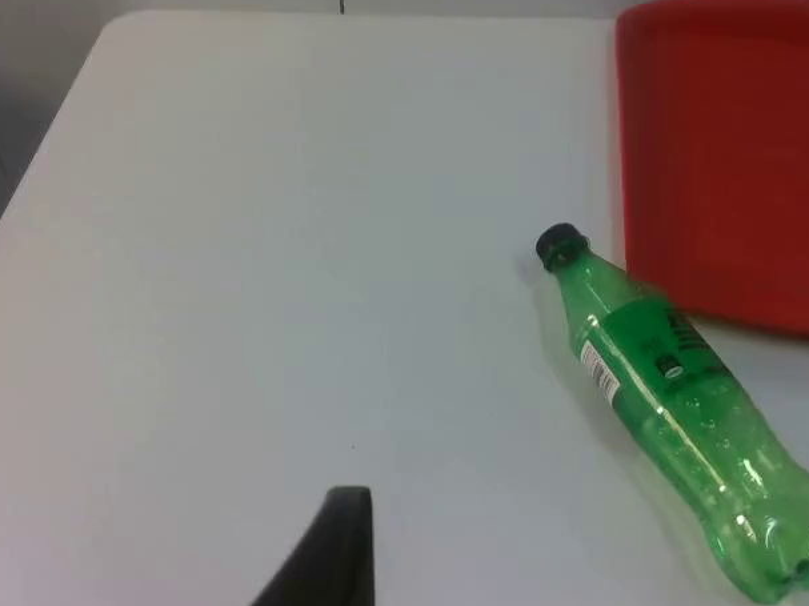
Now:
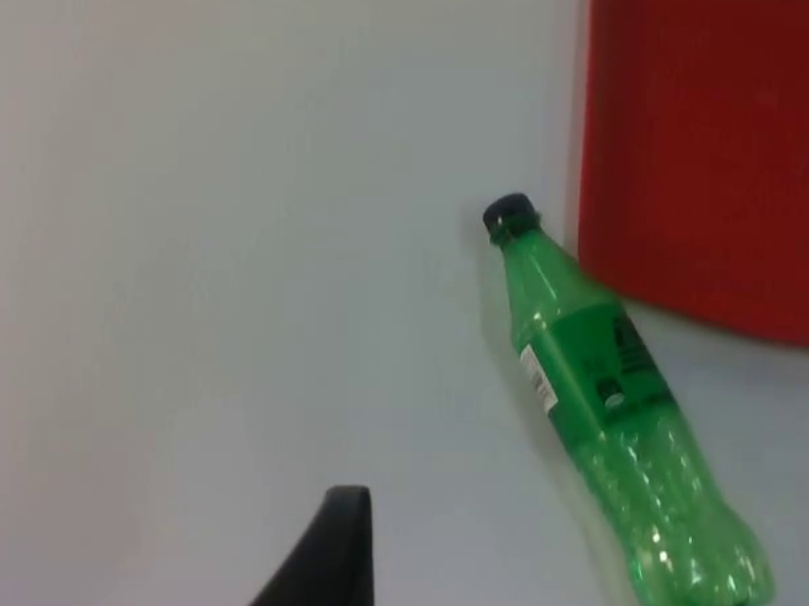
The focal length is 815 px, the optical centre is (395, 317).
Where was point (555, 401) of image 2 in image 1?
[617, 386]
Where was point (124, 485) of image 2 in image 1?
[211, 483]
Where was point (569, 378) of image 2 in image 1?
[627, 361]
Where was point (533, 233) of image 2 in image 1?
[582, 254]
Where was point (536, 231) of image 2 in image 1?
[584, 252]
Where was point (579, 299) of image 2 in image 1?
[630, 295]
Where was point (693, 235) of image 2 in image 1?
[736, 261]
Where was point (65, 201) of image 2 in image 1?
[163, 258]
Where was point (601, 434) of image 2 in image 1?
[661, 409]
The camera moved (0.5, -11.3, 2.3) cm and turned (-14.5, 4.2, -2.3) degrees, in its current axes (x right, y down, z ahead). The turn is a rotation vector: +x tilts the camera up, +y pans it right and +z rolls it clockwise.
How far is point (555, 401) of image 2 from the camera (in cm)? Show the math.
Same point in image 1: (617, 386)
Lens distortion: small
With the camera's turn undone = (617, 386) rotated by (14.5, -4.2, 2.3) degrees = (557, 186)
Parallax in y = 186 - 401 = -215 px
Pixels from centre = 186 - 317 = -131 px
Depth = (focal length * move down - pixels from centre * move ahead) / parallax = (815 * (-11.3) - (-131) * 2.3) / (-215) = (-9209.5 - (-301.3)) / (-215) = -8908.2 / (-215) = 41.4 cm
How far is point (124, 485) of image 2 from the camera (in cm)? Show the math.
Same point in image 1: (211, 483)
Lens distortion: small
With the camera's turn undone = (211, 483) rotated by (14.5, -4.2, 2.3) degrees = (148, 267)
Parallax in y = 267 - 485 = -218 px
Pixels from centre = 267 - 317 = -50 px
Depth = (focal length * move down - pixels from centre * move ahead) / parallax = (815 * (-11.3) - (-50) * 2.3) / (-218) = (-9209.5 - (-115)) / (-218) = -9094.5 / (-218) = 41.7 cm
